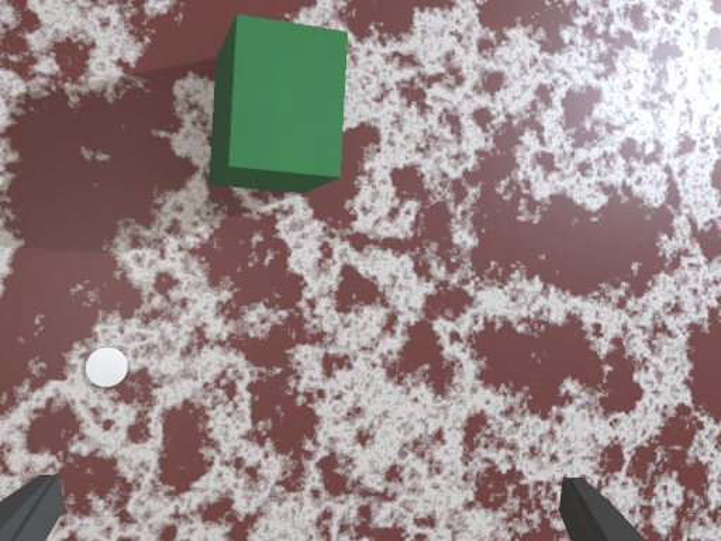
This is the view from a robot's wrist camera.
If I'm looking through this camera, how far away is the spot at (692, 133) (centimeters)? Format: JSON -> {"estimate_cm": 54.8}
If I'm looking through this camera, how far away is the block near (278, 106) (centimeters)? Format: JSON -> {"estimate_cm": 36.8}
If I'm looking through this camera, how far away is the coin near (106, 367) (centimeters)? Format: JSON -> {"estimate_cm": 41.6}
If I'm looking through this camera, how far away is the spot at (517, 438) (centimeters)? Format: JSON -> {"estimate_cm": 50.1}
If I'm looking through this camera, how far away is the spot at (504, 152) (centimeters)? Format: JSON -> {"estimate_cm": 49.8}
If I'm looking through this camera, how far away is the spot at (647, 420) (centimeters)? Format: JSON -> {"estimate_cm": 53.4}
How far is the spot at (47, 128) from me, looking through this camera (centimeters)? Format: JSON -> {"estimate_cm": 40.8}
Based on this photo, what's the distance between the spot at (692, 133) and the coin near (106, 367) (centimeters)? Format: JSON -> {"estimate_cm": 44.2}
